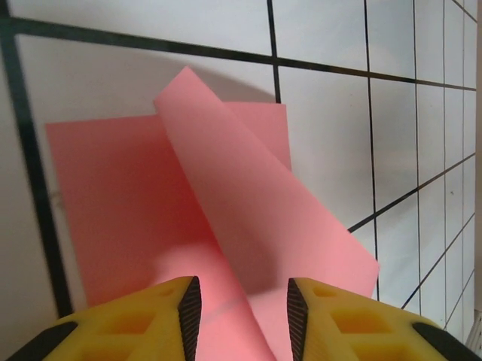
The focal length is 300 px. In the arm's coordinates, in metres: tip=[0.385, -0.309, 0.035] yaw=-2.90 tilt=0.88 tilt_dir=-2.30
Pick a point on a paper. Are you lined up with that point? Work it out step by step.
Paper: pixel (183, 191)
Where the gripper would land if lowered straight down: (198, 273)
Gap right in the image ≈ -0.007 m
Gap up in the image ≈ 0.032 m
Image right, in the arm's axes = (cos(yaw), sin(yaw)) = (cos(-2.90), sin(-2.90)) = (-0.971, -0.239)
Image up, in the arm's axes = (-sin(yaw), cos(yaw)) = (0.239, -0.971)
Move = gap right × image right + gap up × image up = -0.007 × (-0.971, -0.239) + 0.032 × (0.239, -0.971) = (0.014, -0.029) m
Goal = tip + move = (0.385, -0.309) + (0.014, -0.029) = (0.399, -0.338) m
Distance to move = √(0.014² + (-0.029)²) = 0.032 m
Lined up (within 0.02 m)? 0.032 ≥ 0.02, so no
